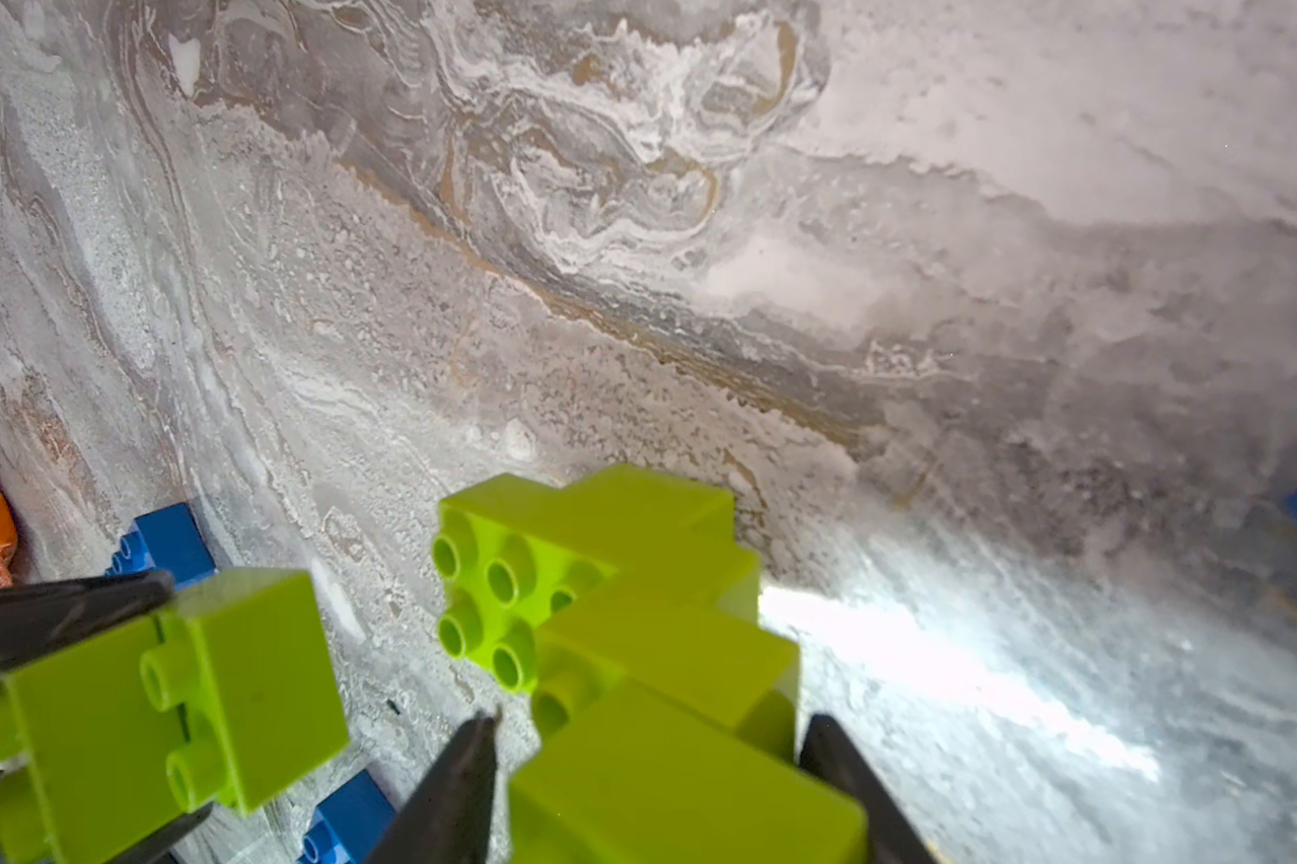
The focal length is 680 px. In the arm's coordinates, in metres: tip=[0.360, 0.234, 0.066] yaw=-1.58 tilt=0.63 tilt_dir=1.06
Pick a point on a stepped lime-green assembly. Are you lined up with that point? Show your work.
Stepped lime-green assembly: pixel (664, 646)
Spot straight below the gripper: (787, 588)
Error right in the picture ~ 0.003 m
Error up in the picture ~ 0.016 m, ignoring height (the point only appears below the landing spot because of the viewpoint)
Picture right, in the arm's axes = (cos(yaw), sin(yaw)) = (cos(-1.58), sin(-1.58)) = (-0.009, -1.000)
Picture up, in the arm's axes = (-sin(yaw), cos(yaw)) = (1.000, -0.009)
Move = error right * picture right + error up * picture up = 0.003 * (-0.009, -1.000) + 0.016 * (1.000, -0.009) = (0.016, -0.003) m
Goal = tip + move = (0.360, 0.234) + (0.016, -0.003) = (0.376, 0.231) m
Distance to move = sqrt(0.016**2 + (-0.003)**2) = 0.016 m
Lined up (within 0.02 m)? 0.016 < 0.02, so yes
